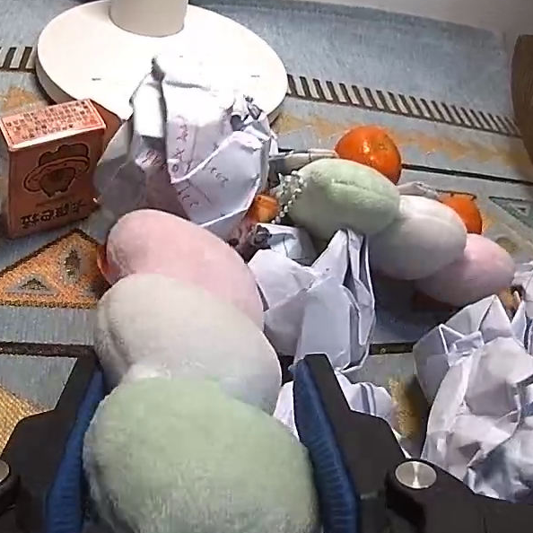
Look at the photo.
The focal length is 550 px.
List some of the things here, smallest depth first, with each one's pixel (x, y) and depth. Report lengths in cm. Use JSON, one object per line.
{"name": "crumpled white paper", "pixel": [325, 306], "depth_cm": 18.4}
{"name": "crumpled white paper", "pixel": [196, 148], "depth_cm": 19.0}
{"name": "orange fruit", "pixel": [465, 204], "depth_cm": 26.4}
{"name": "orange fruit", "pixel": [371, 146], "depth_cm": 28.6}

